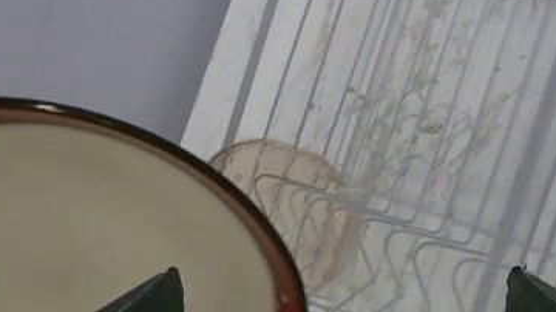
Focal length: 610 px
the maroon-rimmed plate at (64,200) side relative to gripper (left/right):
left
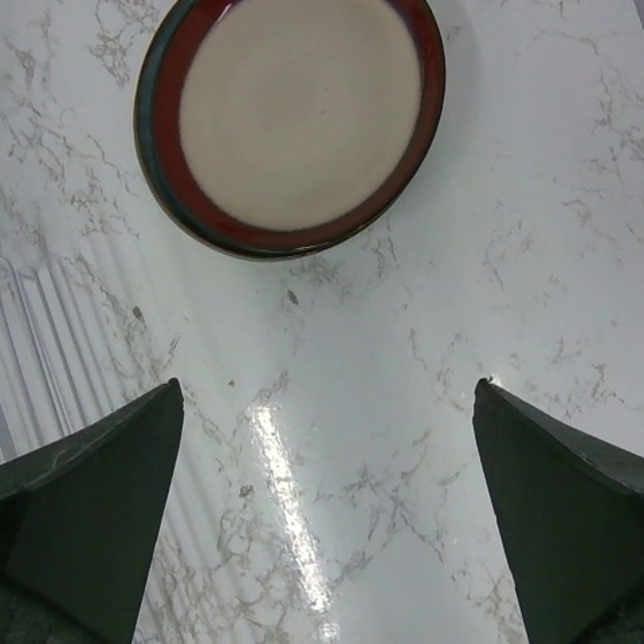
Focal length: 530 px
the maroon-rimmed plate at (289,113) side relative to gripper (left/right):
left
